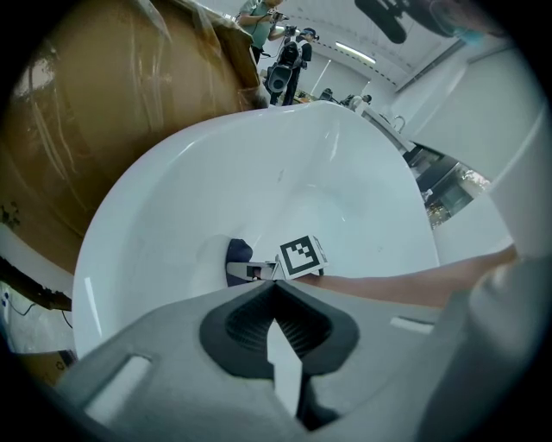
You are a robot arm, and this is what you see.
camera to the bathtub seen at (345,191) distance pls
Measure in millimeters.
785
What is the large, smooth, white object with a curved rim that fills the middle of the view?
It appears to be a bathtub or a similar basin.
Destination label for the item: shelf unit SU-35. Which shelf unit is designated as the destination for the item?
The designated destination is shelf unit SU-35.
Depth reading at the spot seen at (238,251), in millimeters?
286
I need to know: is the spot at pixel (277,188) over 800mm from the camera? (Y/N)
N
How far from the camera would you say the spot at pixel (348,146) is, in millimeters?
731
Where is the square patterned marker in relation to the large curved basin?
Inside the basin
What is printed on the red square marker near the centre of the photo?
The square marker is not red; it bears a black and white pattern.
